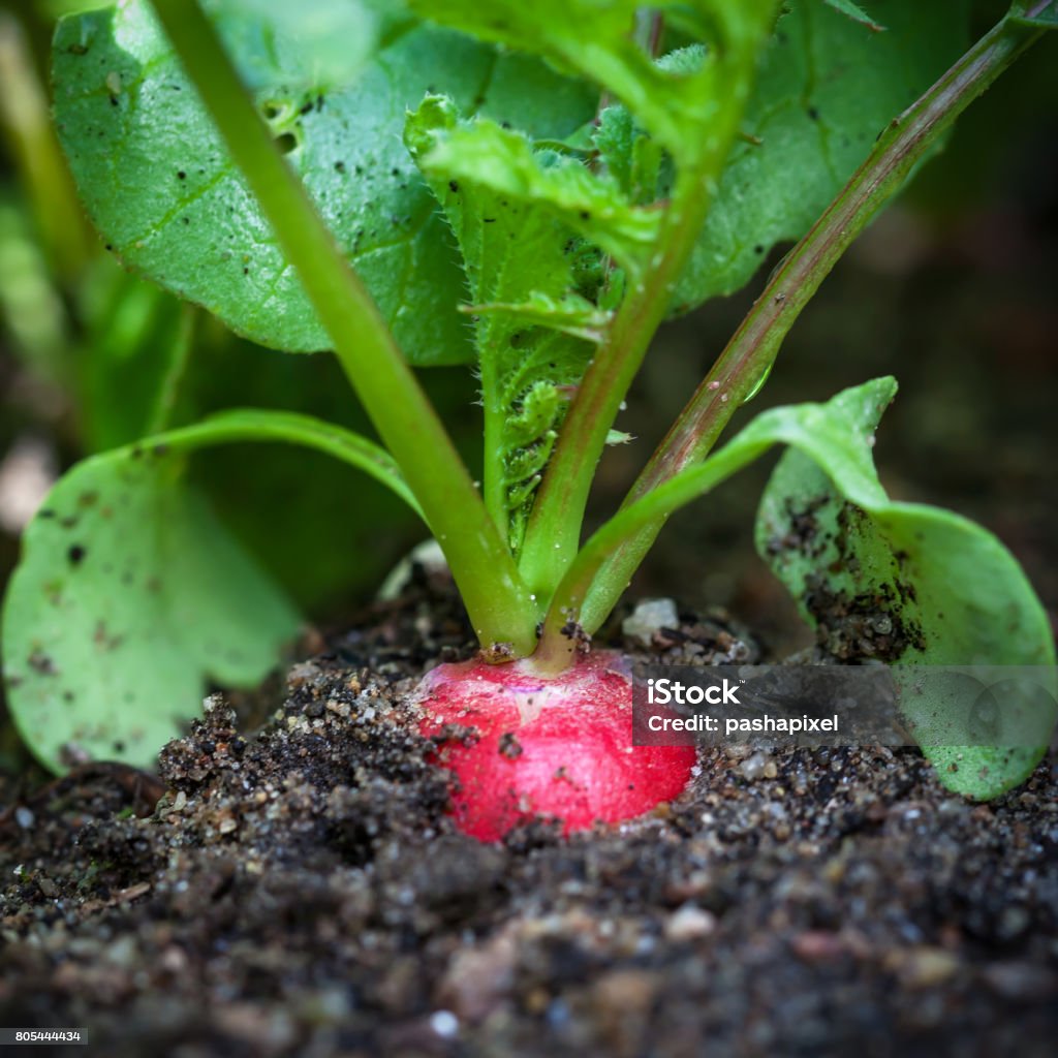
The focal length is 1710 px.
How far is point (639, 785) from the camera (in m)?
0.15
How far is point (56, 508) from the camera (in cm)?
18.8
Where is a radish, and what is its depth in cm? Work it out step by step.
Position in the image: (546, 744)
Edges: (422, 720), (690, 774)
Apparent span = √((690 - 422)² + (774 - 720)²) = 273 px
True span ≈ 2.4 cm
Depth = focal length · true span / apparent span = 1710 · 2.4 / 273 = 15.0 cm
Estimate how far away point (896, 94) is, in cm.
18.5
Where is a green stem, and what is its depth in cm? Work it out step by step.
Position in the image: (629, 337)
Edges: (532, 590), (769, 10)
Apparent span = √((769 - 532)² + (590 - 10)²) = 627 px
True span ≈ 5.5 cm
Depth = focal length · true span / apparent span = 1710 · 5.5 / 627 = 15.0 cm
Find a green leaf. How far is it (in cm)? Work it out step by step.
Position in the image: (523, 280)
Edges: (507, 131), (517, 550)
Apparent span = √((517 - 507)² + (550 - 131)²) = 419 px
True span ≈ 3.8 cm
Depth = focal length · true span / apparent span = 1710 · 3.8 / 419 = 15.5 cm
